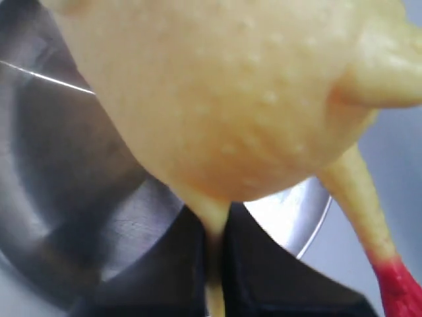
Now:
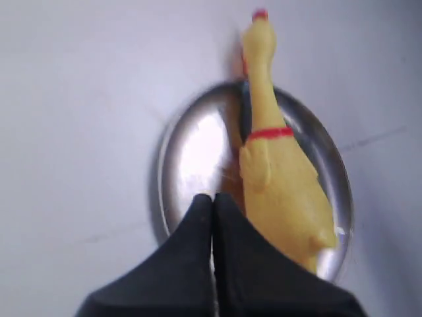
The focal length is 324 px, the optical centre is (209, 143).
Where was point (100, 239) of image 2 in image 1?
out of view
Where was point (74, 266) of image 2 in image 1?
out of view
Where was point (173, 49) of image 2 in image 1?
out of view
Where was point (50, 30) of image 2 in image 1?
out of view
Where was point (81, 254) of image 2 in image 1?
out of view
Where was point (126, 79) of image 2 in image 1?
out of view
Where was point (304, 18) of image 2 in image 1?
out of view
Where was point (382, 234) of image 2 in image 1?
[403, 147]
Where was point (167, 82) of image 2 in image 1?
out of view
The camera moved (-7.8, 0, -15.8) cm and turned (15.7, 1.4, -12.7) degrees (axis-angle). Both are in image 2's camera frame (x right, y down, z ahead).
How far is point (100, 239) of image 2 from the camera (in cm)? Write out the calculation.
Match in image 1: out of view, so can't triangulate
Depth by eye: about 29.5 cm
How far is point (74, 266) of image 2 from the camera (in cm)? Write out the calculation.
Match in image 1: out of view, so can't triangulate
Depth by eye: about 28.2 cm
